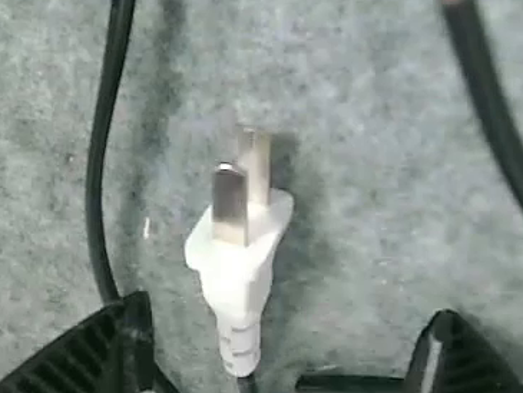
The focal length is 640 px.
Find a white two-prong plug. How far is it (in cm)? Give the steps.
Pixel: (231, 245)
Opposite edges: (217, 325), (260, 132)
Size in pixels = sqrt((260 - 217)^2 + (325 - 132)^2) = 198 px
True size: about 3.9 cm
Distance = focal length * true size / size in pixels = 640 * 3.9 / 198 = 12.6 cm
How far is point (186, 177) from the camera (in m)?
0.133
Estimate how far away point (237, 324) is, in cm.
12.7
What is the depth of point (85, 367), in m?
0.104
